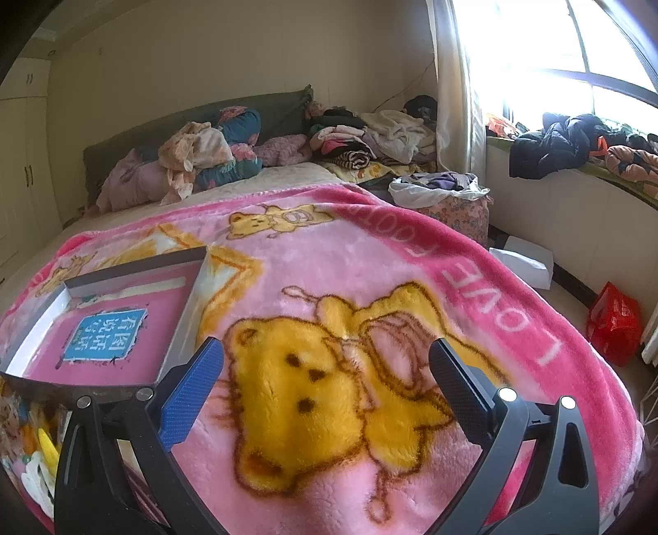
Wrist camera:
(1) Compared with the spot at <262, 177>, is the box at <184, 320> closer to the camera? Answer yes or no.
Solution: Yes
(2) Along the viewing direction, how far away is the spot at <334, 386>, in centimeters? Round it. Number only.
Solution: 15
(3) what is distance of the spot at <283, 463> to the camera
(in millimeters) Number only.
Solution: 111
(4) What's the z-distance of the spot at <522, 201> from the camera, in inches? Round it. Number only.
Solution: 43
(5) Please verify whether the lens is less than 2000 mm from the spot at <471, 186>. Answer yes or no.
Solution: Yes
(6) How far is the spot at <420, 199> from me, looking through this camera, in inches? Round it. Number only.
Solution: 45
